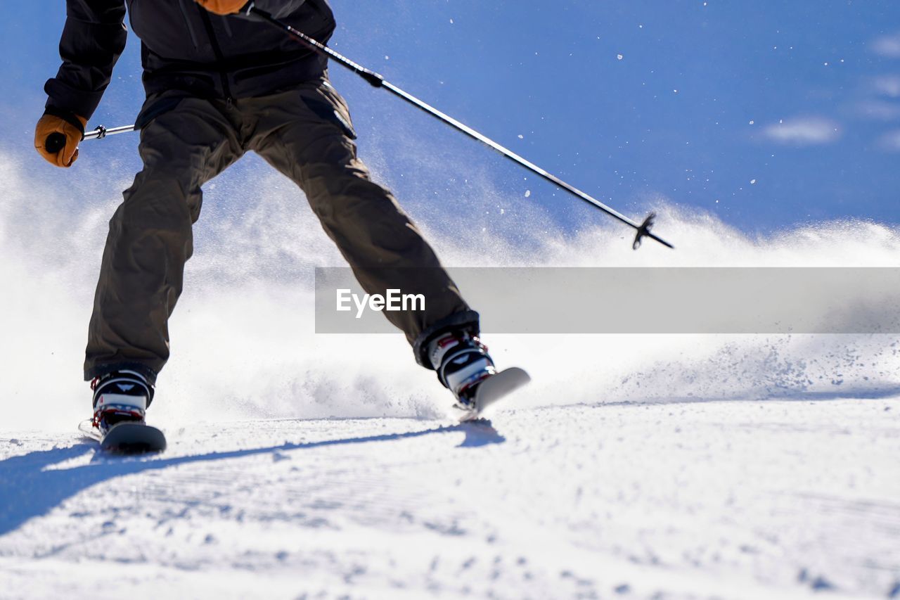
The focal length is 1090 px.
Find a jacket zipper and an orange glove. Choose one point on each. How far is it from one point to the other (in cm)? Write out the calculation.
Jacket zipper: pixel (218, 55), depth ≈ 301.6 cm
Orange glove: pixel (58, 138), depth ≈ 316.4 cm
Difference in the image plane ≈ 53.4 cm
Depth difference = 316.4 - 301.6 = 14.8 cm
Distance = sqrt(difference in the image plane^2 + depth difference^2) = sqrt(53.4^2 + 14.8^2) = 55.4 cm
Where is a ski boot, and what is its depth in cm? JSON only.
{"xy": [461, 366], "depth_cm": 267.6}
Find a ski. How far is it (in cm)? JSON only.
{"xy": [126, 438], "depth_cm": 241.1}
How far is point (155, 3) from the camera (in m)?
2.997
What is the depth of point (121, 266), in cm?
267.7
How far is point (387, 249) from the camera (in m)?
2.773
